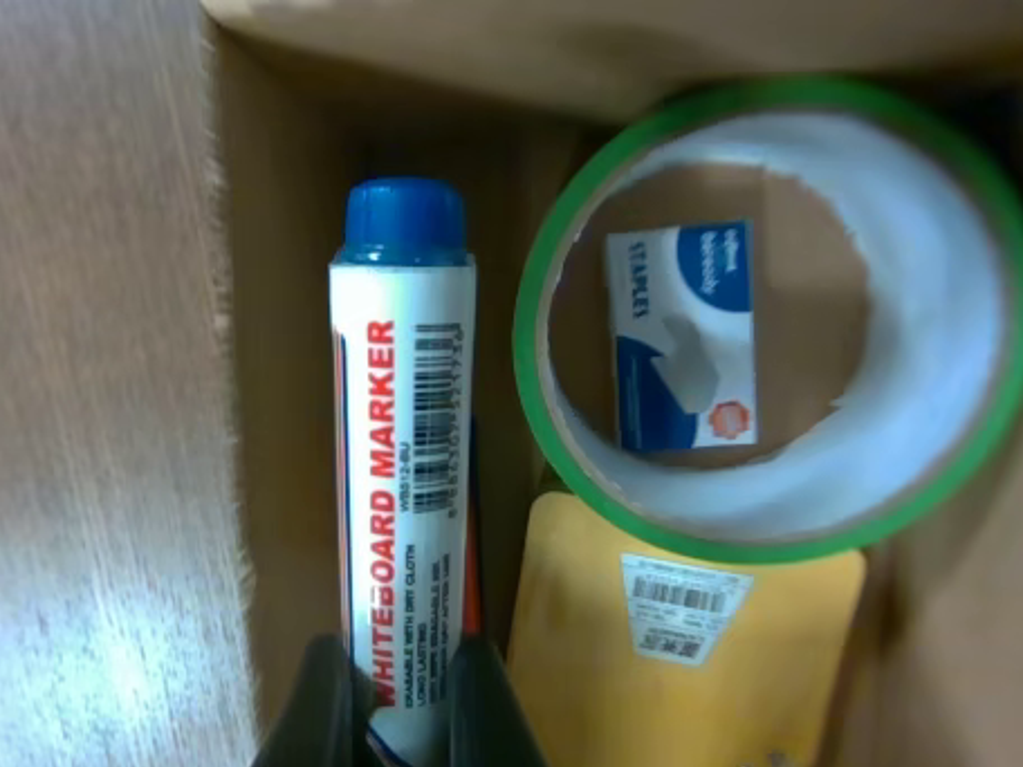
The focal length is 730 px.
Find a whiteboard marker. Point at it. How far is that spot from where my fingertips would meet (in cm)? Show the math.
Where the fingertips would meet: pixel (404, 669), depth ≈ 9.5 cm
Whiteboard marker: pixel (404, 427), depth ≈ 7.7 cm
Forward = object depth - fingertip depth = 7.7 - 9.5 = -1.8 cm
Right of the fingertips ≈ 0.0 cm
Down from the fingertips ≈ -3.2 cm
Straight-line distance = √(forward² + right² + down²) = √((-1.8)² + 0.0² + (-3.2)²) = 3.7 cm
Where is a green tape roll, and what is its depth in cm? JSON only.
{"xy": [952, 339], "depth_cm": 13.7}
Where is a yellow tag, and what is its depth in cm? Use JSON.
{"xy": [683, 651], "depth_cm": 18.0}
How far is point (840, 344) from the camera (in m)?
0.172
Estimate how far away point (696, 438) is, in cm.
16.8
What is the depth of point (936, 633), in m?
0.163
